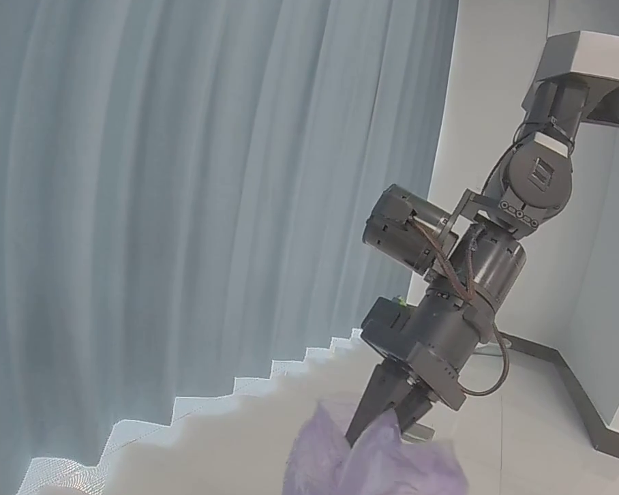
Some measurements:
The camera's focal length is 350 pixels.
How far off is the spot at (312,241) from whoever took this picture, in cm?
~110.8 cm

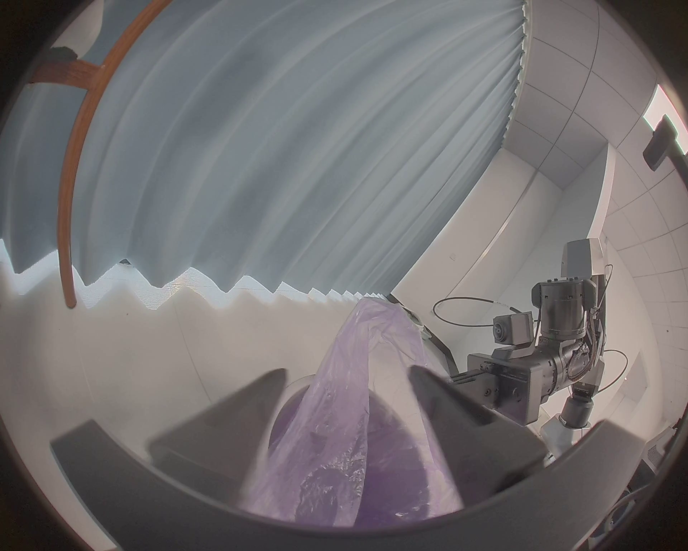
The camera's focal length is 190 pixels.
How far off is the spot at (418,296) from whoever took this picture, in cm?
~213.6 cm

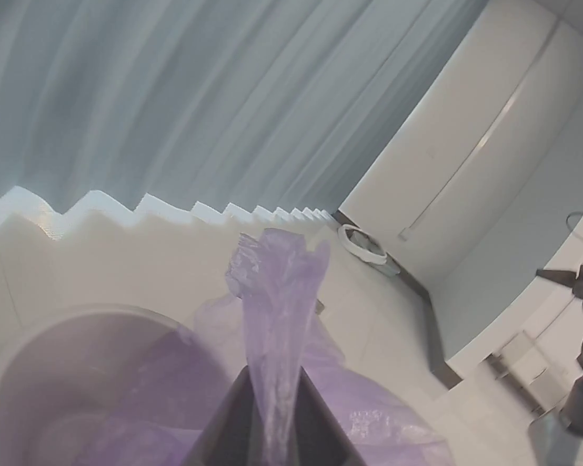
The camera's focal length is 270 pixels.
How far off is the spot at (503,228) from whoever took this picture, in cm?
~159.7 cm

